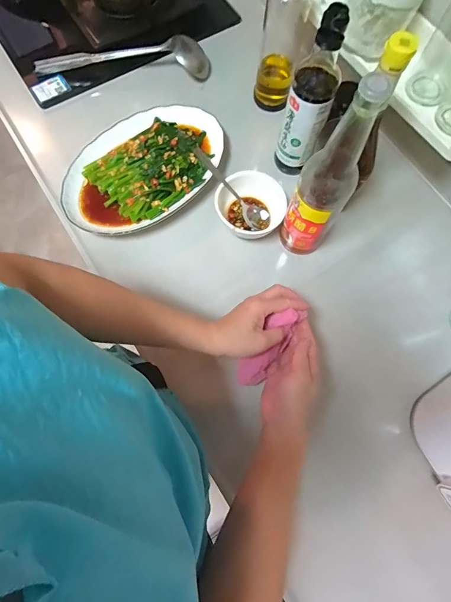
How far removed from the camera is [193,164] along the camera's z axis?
573mm

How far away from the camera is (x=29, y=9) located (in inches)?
37.43

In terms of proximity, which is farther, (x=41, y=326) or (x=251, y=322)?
(x=251, y=322)

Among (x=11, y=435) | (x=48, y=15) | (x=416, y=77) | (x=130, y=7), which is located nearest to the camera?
(x=11, y=435)

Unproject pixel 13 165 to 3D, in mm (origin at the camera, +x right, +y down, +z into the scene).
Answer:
(-984, -629, 1552)

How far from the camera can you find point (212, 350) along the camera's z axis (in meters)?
0.398

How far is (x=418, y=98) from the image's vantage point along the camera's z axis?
498 millimetres

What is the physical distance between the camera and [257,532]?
0.321 metres

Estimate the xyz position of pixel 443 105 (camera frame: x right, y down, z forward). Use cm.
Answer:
(30.9, -27.7, 47.3)

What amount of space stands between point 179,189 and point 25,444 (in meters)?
0.467

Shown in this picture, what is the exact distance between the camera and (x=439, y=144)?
1.519ft

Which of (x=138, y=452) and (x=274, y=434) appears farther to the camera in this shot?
(x=274, y=434)

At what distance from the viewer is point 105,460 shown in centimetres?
21.1

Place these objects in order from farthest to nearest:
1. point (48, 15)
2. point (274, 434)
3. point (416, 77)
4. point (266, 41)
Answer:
point (48, 15) > point (266, 41) > point (416, 77) > point (274, 434)

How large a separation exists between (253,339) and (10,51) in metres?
1.607

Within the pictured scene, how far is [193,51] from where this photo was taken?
2.056 feet

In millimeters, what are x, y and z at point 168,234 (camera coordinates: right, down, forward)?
(-96, -111, 561)

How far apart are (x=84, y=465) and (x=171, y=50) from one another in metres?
0.697

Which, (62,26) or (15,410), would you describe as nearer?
(15,410)

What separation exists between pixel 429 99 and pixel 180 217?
16.22 inches

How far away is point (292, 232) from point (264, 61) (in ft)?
1.096

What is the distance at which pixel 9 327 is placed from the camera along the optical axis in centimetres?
17.7

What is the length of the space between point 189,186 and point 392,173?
1.185ft
